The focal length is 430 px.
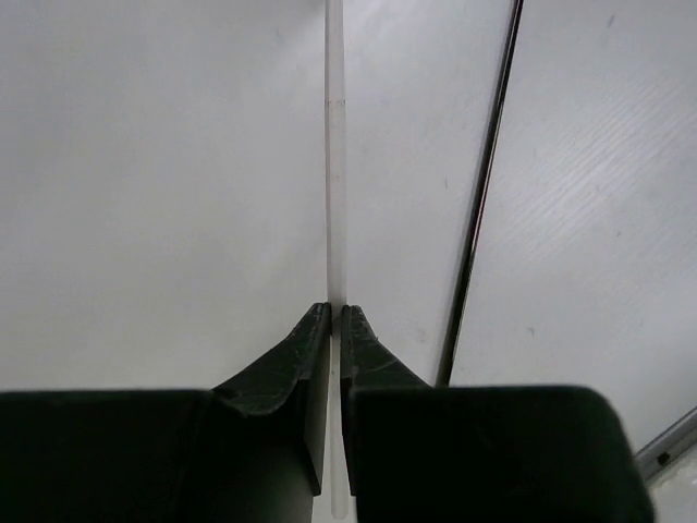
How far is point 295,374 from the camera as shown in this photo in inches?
3.35

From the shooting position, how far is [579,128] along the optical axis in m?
0.21

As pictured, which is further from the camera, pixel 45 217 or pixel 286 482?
pixel 45 217

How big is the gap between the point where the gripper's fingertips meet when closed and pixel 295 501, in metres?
0.08

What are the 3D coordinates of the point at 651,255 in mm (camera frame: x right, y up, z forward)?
(166, 7, 233)

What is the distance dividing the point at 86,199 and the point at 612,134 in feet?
0.88

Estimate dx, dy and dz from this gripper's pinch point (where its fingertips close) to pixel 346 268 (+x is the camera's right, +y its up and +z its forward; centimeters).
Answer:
(0.3, 1.6, 7.8)

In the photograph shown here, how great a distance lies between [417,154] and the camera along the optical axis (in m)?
0.21

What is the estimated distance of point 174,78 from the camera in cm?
20.0

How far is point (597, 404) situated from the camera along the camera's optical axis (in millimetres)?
33

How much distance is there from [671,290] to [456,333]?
0.408ft

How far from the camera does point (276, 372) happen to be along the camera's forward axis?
0.283 ft

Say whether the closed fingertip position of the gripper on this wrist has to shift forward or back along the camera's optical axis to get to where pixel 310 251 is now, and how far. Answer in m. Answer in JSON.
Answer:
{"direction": "forward", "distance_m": 0.075}

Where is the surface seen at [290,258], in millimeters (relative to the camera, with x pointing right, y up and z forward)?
(-32, 5, 225)

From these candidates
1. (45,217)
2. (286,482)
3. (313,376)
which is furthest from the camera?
(45,217)

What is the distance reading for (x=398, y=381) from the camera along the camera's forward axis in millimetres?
80

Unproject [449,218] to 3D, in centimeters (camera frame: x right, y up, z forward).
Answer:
(5.1, 2.6, 22.3)

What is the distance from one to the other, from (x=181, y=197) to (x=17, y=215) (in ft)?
0.27

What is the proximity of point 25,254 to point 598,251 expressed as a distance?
0.998 ft

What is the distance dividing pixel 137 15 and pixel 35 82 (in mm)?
58

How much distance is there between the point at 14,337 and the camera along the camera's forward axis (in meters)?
0.23

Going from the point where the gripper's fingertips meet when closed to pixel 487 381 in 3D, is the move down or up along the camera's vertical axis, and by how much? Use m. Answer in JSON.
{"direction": "down", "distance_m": 0.051}

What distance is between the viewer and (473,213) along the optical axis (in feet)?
0.73

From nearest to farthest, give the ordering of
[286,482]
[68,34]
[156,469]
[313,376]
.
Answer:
[156,469]
[286,482]
[313,376]
[68,34]

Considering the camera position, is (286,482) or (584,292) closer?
(286,482)

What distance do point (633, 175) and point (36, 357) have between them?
1.107 feet
